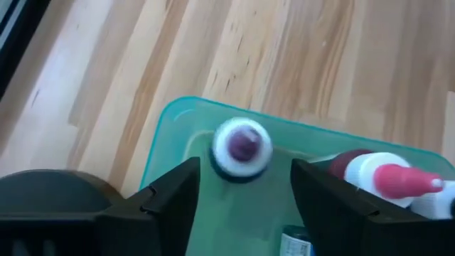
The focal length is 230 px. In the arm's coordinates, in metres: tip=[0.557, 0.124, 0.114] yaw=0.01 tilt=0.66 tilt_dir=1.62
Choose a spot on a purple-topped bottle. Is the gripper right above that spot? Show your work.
Purple-topped bottle: pixel (242, 148)
Going straight down, the gripper lands at: (244, 185)
Gap right in the image: about -0.003 m
Gap up in the image: about 0.022 m
Image right, in the arm's axes = (cos(yaw), sin(yaw)) = (cos(0.01), sin(0.01)) = (1.000, 0.010)
Image up, in the arm's axes = (-sin(yaw), cos(yaw)) = (-0.010, 1.000)
Move = gap right * image right + gap up * image up = -0.003 * (1.000, 0.010) + 0.022 * (-0.010, 1.000) = (-0.003, 0.022) m
Goal = tip + move = (0.557, 0.124) + (-0.003, 0.022) = (0.554, 0.146) m
Length of the move = sqrt((-0.003)^2 + 0.022^2) = 0.022 m
Lined up (within 0.02 m)? 0.022 >= 0.02, so no
